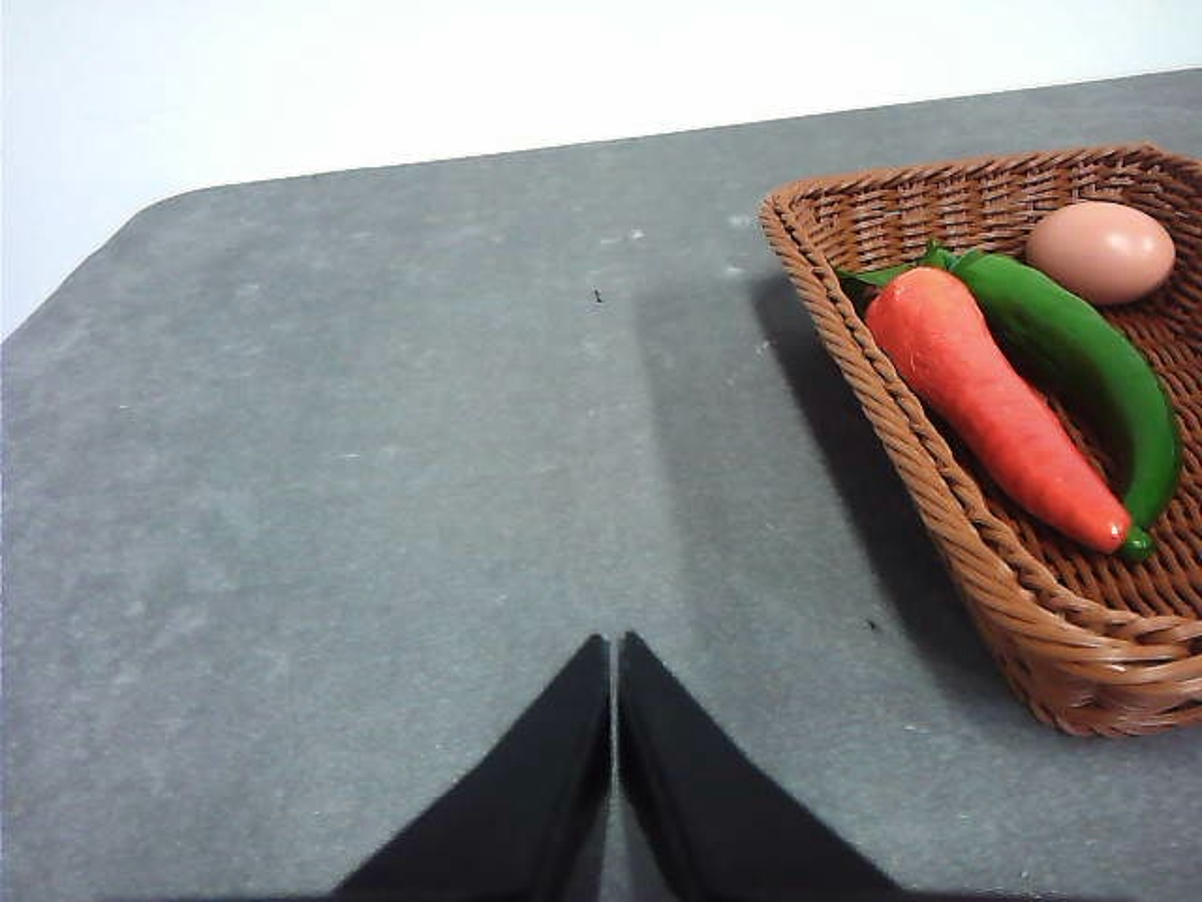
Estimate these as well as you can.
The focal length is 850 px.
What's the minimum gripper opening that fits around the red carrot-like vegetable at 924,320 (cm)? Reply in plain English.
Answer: I'd say 2.9 centimeters.
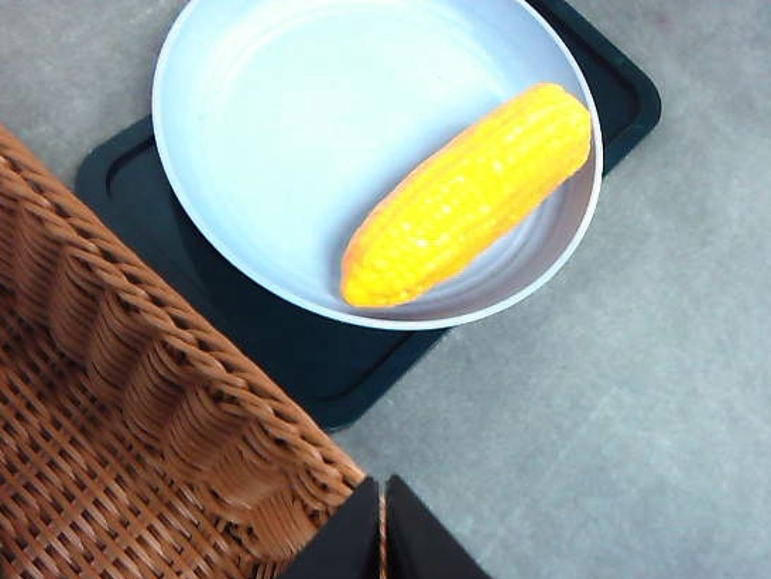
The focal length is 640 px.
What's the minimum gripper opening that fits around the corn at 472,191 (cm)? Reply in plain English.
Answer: I'd say 4.5 centimeters.
